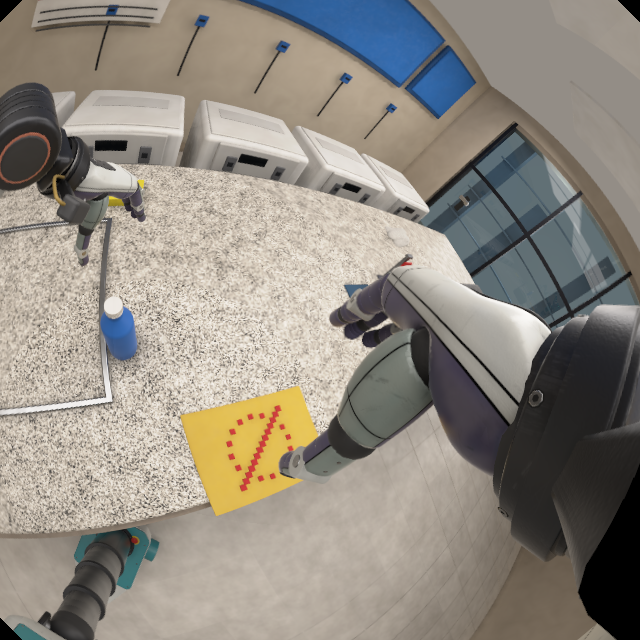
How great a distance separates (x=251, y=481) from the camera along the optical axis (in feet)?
1.943

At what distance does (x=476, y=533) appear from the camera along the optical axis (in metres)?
2.044

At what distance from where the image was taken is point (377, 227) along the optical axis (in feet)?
5.573

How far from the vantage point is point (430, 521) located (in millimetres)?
1844

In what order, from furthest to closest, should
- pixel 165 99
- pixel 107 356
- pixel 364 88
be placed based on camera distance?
pixel 364 88 → pixel 165 99 → pixel 107 356

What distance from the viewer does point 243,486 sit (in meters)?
0.571

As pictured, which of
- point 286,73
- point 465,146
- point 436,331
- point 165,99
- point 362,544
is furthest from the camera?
point 465,146

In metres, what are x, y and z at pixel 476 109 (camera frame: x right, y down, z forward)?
(2.482, -3.338, 2.699)

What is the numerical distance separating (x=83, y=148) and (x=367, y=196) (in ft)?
7.263

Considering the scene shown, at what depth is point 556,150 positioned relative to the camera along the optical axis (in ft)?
6.499

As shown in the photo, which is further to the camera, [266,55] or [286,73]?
[286,73]

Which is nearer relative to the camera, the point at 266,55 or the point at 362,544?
the point at 362,544

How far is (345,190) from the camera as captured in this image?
192.0 cm

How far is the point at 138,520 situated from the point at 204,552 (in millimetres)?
1044

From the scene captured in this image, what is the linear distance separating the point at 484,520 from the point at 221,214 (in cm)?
411.3

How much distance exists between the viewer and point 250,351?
78.6 centimetres

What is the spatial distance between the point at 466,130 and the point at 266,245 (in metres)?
4.164

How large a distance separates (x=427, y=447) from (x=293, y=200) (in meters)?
2.465

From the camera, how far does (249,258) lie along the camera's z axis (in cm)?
95.6

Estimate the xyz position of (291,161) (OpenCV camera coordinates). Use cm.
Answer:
(-18.4, -102.5, 148.6)

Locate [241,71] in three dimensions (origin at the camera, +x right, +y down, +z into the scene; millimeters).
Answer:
(-798, -2527, 1744)

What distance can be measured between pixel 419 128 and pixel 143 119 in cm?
387.2

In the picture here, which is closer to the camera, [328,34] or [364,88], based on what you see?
[328,34]
